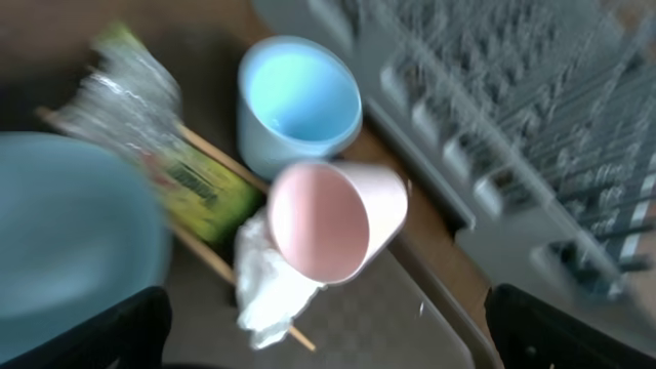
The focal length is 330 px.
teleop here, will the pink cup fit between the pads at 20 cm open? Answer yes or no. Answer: Yes
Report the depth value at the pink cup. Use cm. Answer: 20.1 cm
